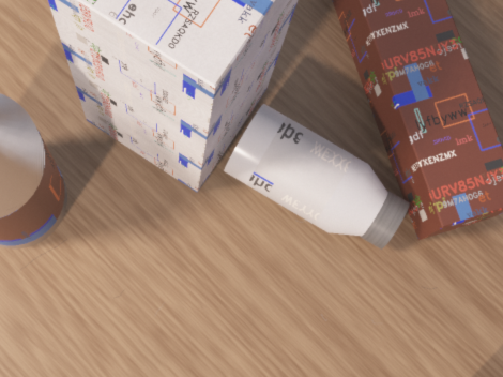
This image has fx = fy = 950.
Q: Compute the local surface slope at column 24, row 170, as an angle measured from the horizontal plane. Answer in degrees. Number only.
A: 65
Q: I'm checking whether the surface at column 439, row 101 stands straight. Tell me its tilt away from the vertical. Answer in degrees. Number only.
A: 90
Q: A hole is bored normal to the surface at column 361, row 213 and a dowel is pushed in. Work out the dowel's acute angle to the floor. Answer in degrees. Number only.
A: 55
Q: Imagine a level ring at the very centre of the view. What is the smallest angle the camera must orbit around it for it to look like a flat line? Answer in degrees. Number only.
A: 78
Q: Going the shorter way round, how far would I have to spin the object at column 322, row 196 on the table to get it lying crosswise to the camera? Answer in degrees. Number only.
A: 30
